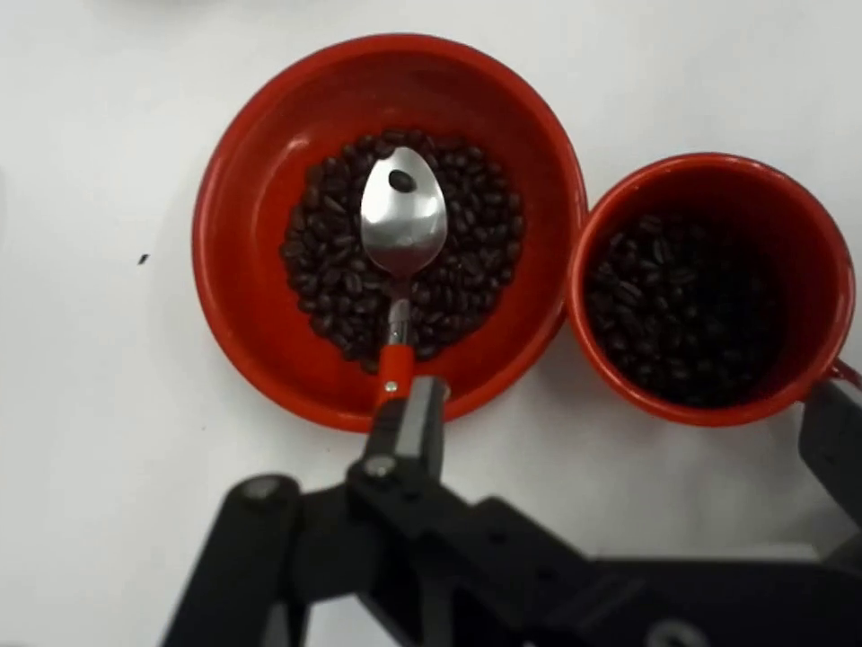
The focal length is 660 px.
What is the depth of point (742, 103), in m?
0.301
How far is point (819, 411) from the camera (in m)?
0.152
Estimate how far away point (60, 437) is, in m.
0.331
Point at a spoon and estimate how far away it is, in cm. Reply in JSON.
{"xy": [401, 203], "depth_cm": 30.2}
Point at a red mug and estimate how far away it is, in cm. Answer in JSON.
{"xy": [721, 185], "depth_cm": 23.0}
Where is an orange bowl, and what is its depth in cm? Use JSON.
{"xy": [409, 82], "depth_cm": 28.7}
